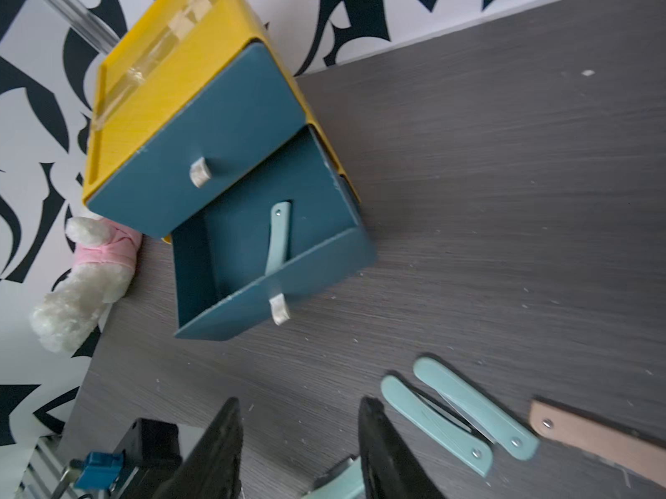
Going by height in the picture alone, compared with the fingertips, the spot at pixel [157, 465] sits lower.
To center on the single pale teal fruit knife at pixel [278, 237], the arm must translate left.
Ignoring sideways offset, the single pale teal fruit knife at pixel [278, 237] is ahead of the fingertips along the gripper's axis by 0.200 m.
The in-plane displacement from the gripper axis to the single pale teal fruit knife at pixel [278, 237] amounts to 0.033 m left and 0.028 m down.
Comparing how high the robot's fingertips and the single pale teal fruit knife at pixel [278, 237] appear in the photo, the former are lower.
